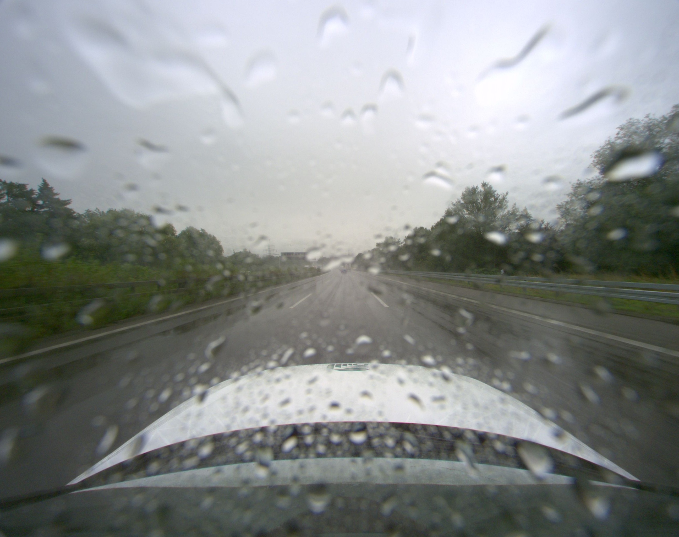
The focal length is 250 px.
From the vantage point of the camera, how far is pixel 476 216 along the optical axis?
3696 cm

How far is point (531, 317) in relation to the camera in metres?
7.50

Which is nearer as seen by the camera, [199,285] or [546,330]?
[546,330]

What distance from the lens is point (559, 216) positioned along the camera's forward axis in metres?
22.9

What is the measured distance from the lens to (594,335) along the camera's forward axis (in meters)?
5.36

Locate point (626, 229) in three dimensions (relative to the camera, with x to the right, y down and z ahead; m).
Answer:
(18.44, -2.43, 16.61)

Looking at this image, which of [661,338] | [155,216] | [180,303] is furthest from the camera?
[155,216]

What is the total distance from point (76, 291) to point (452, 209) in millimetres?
40080

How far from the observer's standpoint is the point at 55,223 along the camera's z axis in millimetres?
42907

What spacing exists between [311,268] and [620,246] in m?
48.3

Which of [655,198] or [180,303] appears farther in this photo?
[655,198]

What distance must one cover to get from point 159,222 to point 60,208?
13918 mm

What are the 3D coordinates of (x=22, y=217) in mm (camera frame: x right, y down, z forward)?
(-45824, -7009, 36222)

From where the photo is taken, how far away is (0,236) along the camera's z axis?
3417 cm

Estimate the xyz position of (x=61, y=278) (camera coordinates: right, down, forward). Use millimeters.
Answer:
(-7362, 283, 6614)

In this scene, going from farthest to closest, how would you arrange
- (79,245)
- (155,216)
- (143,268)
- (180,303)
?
(155,216) > (79,245) > (143,268) > (180,303)

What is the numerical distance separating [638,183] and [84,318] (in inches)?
1266

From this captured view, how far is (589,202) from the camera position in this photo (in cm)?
2136

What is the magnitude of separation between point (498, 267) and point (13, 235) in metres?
65.9

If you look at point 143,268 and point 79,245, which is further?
point 79,245

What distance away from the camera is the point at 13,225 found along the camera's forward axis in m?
35.4

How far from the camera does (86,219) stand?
5177 centimetres

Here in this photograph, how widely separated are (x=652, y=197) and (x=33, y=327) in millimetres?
28305
